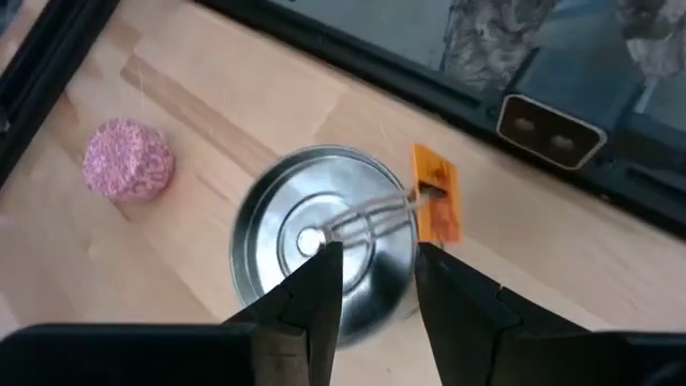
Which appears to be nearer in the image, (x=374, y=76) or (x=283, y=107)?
(x=374, y=76)

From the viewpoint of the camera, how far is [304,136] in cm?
24.8

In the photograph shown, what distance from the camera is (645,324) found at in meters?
0.159

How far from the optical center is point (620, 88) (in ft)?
0.437

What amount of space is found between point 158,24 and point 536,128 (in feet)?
1.155

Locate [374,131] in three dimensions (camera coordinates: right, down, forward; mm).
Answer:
(19, -43, 230)

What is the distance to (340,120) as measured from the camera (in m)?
0.241

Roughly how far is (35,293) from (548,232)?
41.7cm

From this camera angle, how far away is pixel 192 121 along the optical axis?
11.41 inches

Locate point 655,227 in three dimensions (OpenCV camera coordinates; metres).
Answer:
(0.150, 0.015, 0.166)

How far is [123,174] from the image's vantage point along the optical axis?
0.251 m

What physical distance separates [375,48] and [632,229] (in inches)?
7.21

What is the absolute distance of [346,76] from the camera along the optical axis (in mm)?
248

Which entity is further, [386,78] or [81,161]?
[81,161]

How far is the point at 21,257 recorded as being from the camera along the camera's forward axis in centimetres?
33.2

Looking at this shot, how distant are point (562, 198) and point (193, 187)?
0.253m

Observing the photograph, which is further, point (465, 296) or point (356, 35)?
point (356, 35)
